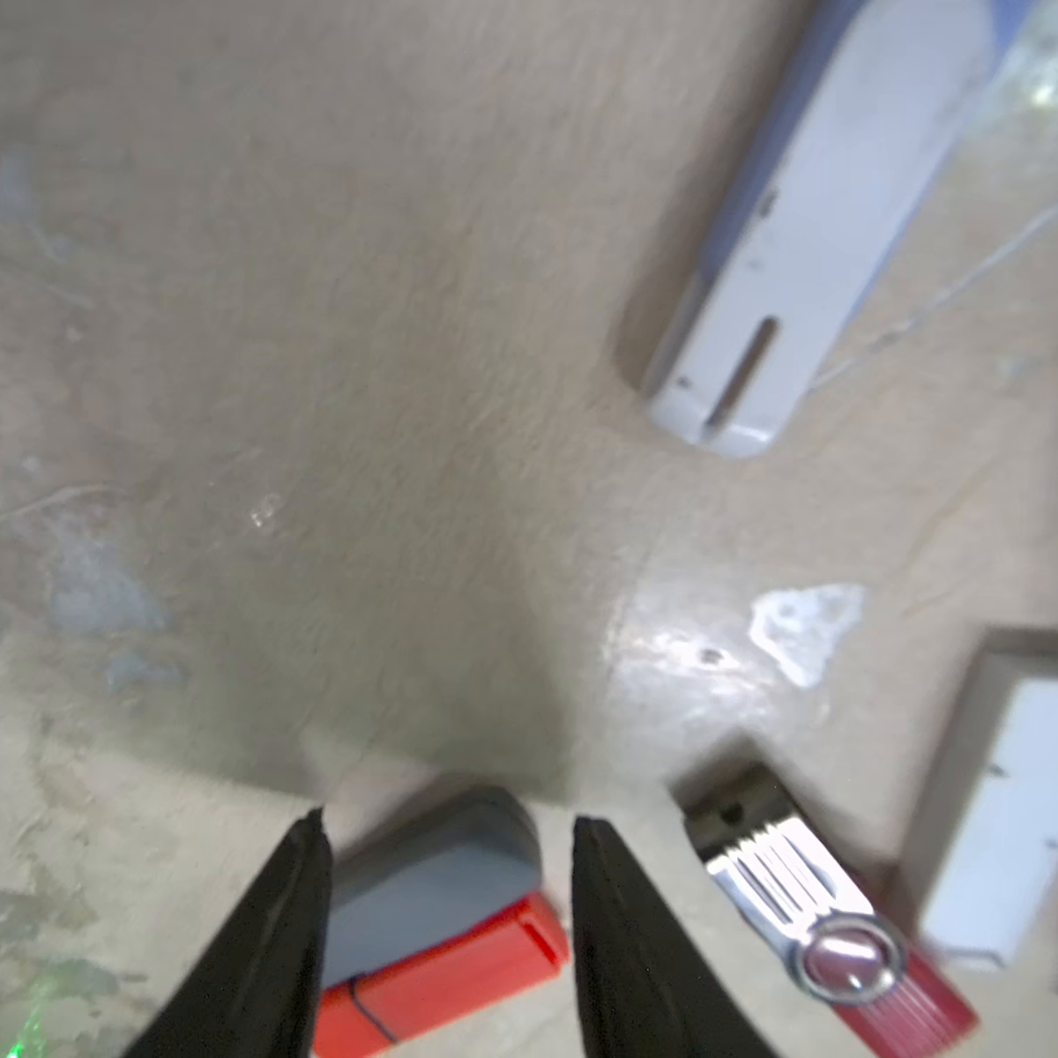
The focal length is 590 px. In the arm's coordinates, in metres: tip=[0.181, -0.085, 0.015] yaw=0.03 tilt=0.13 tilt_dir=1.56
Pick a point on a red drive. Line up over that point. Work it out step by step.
Red drive: pixel (497, 960)
Going straight down, the gripper lands at: (466, 849)
Offset right in the picture ≈ 0.005 m
Offset up in the picture ≈ -0.025 m
Picture right, in the arm's axes = (cos(yaw), sin(yaw)) = (cos(0.03), sin(0.03)) = (1.000, 0.030)
Picture up, in the arm's axes = (-sin(yaw), cos(yaw)) = (-0.030, 1.000)
Move = offset right × picture right + offset up × picture up = 0.005 × (1.000, 0.030) + (-0.025) × (-0.030, 1.000) = (0.006, -0.025) m
Goal = tip + move = (0.181, -0.085) + (0.006, -0.025) = (0.187, -0.110) m
Distance to move = √(0.006² + (-0.025)²) = 0.026 m
Lined up before the move (within 0.02 m)? 0.026 ≥ 0.02, so no
